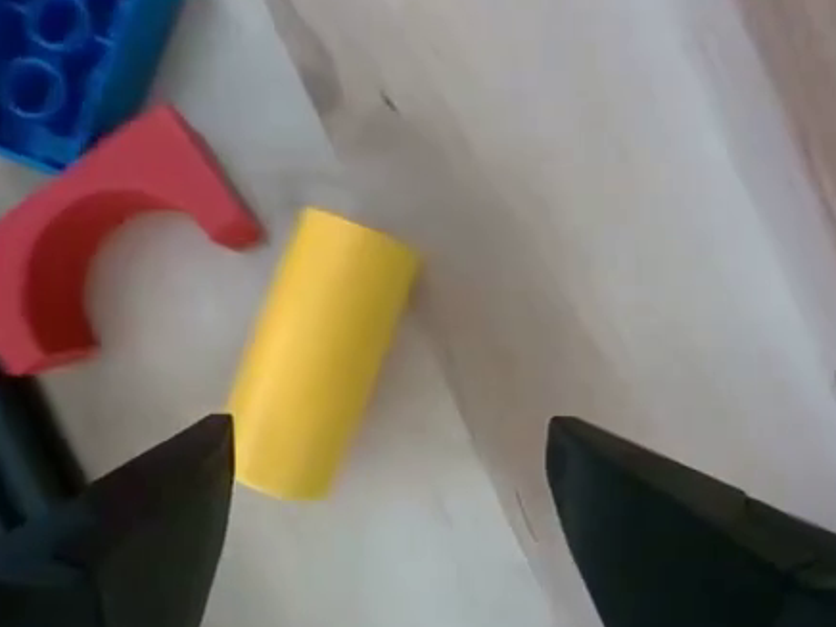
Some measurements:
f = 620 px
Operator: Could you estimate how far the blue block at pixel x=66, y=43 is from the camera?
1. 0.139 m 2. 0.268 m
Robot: 1. 0.139 m
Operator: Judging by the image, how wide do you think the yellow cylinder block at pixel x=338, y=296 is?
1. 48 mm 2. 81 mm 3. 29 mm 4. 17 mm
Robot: 3. 29 mm
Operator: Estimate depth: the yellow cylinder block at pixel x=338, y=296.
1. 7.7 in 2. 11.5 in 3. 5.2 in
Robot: 3. 5.2 in
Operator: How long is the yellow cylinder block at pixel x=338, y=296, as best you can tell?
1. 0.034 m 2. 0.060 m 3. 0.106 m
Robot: 2. 0.060 m
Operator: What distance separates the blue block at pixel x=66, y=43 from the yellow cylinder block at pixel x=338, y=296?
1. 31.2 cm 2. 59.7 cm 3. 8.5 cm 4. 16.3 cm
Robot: 3. 8.5 cm
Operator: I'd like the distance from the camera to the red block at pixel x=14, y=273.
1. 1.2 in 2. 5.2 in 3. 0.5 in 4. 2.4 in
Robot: 2. 5.2 in
